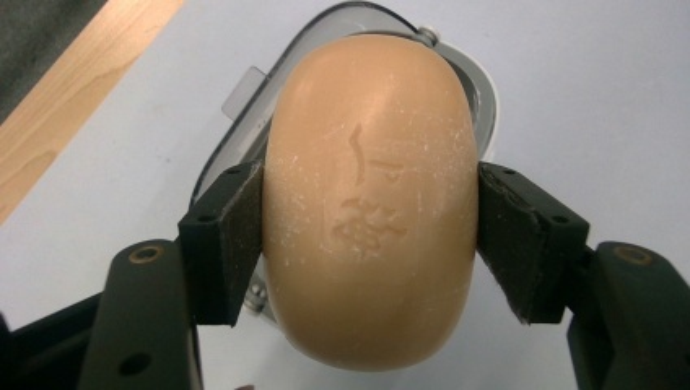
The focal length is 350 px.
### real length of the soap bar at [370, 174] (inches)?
3.6 inches

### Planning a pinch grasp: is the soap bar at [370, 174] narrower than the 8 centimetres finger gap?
yes

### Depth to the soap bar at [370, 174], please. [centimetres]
8.4 centimetres

